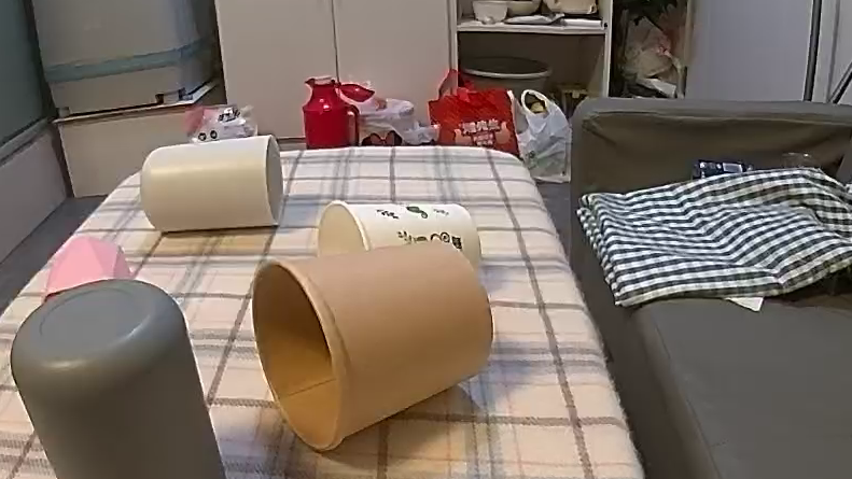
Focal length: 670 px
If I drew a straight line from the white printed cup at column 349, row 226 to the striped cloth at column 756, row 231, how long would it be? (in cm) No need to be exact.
71
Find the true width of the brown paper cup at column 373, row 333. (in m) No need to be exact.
0.07
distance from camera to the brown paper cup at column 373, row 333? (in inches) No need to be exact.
11
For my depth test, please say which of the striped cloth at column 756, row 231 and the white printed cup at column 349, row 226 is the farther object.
striped cloth
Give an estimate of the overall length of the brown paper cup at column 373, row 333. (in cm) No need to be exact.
12
